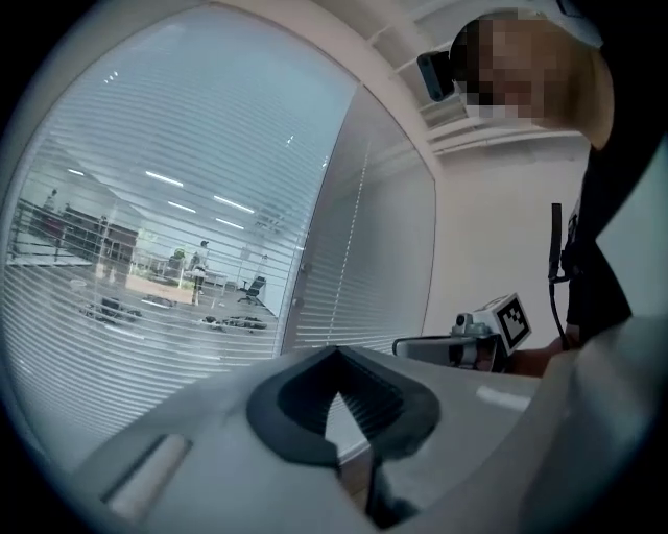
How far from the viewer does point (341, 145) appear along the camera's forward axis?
0.550m

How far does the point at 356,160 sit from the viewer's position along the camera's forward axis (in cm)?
60.1

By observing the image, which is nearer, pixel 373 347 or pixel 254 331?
pixel 254 331

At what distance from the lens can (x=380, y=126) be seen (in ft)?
2.392

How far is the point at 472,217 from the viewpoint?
113.3 centimetres

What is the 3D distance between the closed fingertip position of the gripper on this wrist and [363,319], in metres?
0.566

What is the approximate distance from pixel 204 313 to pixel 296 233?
328 millimetres

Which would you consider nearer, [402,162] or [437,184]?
[402,162]

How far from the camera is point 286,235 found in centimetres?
43.4

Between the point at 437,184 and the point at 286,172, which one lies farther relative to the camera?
the point at 437,184

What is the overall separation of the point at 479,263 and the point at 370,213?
1.087m

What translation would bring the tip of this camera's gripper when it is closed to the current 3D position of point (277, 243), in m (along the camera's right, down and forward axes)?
(-0.171, -0.117, 0.308)

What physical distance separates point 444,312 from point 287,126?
1.470m

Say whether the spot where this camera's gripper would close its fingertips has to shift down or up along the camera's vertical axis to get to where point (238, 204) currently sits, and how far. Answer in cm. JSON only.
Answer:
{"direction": "up", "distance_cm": 21.1}

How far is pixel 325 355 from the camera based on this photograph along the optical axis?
87 millimetres

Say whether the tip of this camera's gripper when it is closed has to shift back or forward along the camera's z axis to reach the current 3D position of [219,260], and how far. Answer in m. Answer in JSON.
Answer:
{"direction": "forward", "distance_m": 0.220}

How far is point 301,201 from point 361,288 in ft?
1.292

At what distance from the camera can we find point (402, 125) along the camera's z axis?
3.023ft

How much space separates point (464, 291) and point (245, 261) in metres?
1.419

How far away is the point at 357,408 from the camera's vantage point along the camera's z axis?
76mm

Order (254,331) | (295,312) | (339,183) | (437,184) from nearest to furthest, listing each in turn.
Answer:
(254,331) < (295,312) < (339,183) < (437,184)

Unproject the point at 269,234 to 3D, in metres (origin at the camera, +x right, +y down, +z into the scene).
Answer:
(-0.180, -0.088, 0.404)

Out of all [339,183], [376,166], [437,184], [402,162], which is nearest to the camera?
[339,183]

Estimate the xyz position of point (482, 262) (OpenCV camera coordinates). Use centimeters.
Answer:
(117.3, -3.5, 99.2)

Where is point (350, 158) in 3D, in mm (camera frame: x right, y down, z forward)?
(59, -452, 577)

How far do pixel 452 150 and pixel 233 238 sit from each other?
2251 millimetres

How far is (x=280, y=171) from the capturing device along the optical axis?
0.410m
